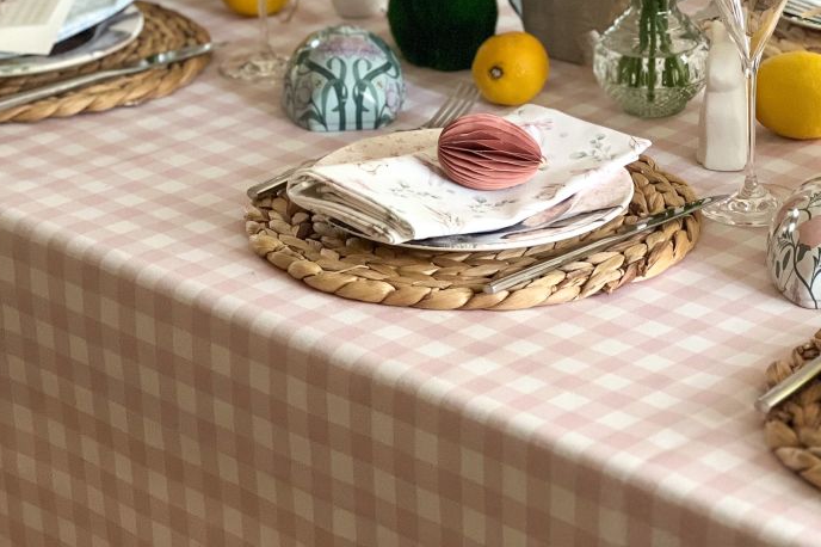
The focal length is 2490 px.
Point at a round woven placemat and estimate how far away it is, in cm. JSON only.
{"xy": [471, 271], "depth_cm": 178.5}
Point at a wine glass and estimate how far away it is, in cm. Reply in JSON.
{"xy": [751, 2], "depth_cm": 181.9}
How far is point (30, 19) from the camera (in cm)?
221.0
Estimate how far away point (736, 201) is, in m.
1.90
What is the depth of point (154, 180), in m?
2.00
